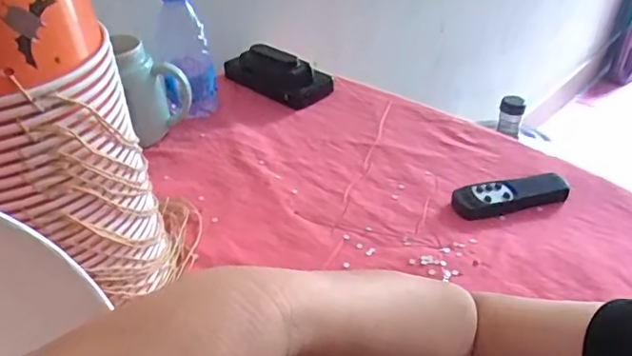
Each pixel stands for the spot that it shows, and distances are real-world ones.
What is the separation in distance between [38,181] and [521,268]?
0.37m

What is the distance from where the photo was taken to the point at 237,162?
23.70 inches

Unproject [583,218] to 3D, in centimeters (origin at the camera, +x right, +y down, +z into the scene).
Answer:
(25.6, 3.9, 52.0)

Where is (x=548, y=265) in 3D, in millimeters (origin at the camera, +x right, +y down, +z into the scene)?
(196, 73, 459)

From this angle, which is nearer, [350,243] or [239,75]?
[350,243]

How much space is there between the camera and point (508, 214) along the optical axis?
0.53 meters

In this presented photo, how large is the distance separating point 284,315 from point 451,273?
292 mm

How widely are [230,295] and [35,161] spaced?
184mm

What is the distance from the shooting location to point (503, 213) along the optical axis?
0.53 m

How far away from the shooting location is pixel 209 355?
0.541ft

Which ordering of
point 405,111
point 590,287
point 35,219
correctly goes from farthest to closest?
1. point 405,111
2. point 590,287
3. point 35,219

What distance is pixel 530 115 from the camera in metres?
2.63

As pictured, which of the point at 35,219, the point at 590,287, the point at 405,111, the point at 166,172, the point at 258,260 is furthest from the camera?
the point at 405,111

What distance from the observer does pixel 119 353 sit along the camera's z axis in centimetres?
15.8

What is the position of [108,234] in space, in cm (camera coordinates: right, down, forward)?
(-13.9, 3.8, 36.4)

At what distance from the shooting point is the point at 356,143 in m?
0.64

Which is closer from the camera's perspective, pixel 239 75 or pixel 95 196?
pixel 95 196

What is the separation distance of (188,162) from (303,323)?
43.2 centimetres

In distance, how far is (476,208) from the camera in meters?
0.53

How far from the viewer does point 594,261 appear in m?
0.47

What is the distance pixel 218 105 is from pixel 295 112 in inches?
3.91

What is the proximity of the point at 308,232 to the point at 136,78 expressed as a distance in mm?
262

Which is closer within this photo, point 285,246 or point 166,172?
point 285,246
